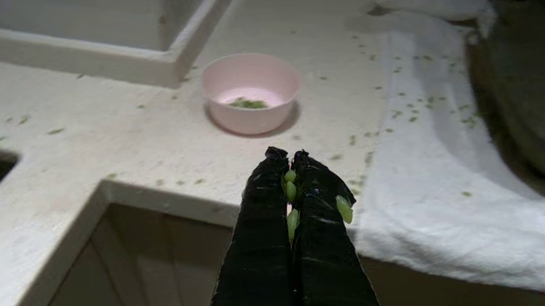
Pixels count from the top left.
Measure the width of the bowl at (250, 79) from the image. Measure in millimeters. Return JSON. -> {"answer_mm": 111}
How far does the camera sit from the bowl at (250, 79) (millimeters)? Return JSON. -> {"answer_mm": 512}
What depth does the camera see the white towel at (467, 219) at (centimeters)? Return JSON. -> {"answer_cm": 38.5}
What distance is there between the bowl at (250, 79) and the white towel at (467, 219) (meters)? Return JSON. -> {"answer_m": 0.303}
